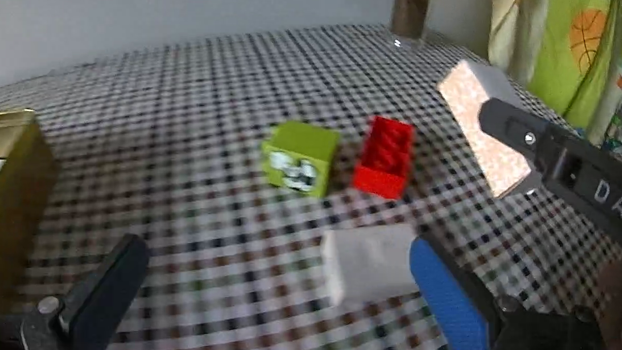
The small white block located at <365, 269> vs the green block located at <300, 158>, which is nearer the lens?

the small white block

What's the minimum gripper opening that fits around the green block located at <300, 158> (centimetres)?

4.4 centimetres

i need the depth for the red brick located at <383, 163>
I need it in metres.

0.200 metres

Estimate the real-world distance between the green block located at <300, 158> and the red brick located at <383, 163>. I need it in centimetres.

5.9 centimetres

